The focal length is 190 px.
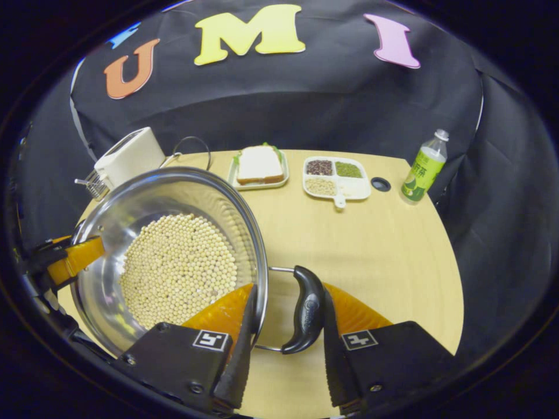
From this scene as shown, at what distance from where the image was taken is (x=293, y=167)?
498 millimetres

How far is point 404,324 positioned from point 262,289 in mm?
92

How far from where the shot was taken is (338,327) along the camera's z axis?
7.3 centimetres

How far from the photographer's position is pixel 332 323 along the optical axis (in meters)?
0.078

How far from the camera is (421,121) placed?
47.7cm

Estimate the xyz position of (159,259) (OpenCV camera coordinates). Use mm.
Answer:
(-150, 69, 193)

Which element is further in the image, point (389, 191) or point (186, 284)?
point (389, 191)

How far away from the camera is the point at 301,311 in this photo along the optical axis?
103 mm

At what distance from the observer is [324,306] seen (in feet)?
0.334

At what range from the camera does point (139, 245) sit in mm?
200

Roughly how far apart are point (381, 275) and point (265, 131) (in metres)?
0.605

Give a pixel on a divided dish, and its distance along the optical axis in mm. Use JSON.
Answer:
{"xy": [335, 177], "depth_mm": 430}

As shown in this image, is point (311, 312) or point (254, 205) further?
point (254, 205)

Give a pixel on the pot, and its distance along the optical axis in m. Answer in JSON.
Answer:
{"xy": [172, 262], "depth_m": 0.191}

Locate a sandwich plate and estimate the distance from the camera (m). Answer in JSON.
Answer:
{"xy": [259, 169], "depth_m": 0.435}

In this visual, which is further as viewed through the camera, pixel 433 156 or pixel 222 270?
pixel 433 156

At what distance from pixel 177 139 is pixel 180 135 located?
27 millimetres

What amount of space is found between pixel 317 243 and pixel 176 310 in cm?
26.7

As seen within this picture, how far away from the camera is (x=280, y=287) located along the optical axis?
28.4 cm

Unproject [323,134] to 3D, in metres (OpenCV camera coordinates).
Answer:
(0.155, -0.304, 0.609)

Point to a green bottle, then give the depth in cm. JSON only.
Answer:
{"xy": [422, 169], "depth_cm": 30.5}
